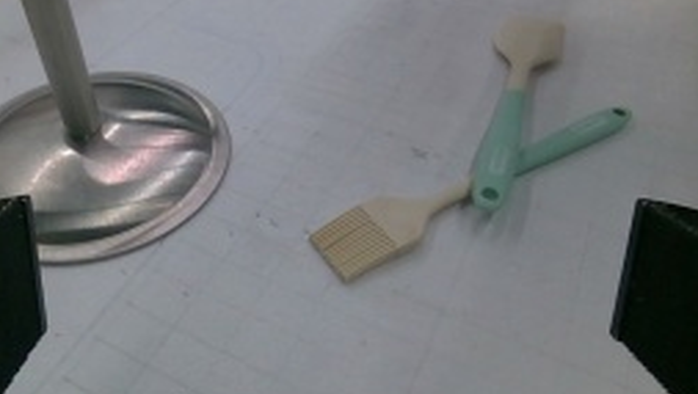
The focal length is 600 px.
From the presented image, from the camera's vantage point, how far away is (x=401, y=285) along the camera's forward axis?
0.27m

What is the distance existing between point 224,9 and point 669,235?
0.38 metres

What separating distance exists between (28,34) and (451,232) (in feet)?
1.02

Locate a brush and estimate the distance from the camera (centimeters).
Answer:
(365,238), 27.6 centimeters

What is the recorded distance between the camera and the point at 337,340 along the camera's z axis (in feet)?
0.80

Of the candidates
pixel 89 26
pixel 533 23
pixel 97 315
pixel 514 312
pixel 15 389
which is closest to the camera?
pixel 15 389

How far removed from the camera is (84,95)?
0.908ft

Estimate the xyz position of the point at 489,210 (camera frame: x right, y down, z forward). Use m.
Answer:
(0.067, 0.006, 0.301)

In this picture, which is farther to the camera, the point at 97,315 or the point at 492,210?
the point at 492,210

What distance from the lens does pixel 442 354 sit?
245mm

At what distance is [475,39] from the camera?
0.41 m

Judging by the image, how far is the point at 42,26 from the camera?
0.802ft

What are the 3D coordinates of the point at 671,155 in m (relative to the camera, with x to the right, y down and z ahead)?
(0.170, -0.022, 0.342)

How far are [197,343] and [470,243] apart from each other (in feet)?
0.43

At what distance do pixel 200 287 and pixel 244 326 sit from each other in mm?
27

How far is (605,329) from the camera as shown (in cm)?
26.0

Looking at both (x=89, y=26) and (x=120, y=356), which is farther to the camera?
(x=89, y=26)

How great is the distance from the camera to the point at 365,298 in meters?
0.26
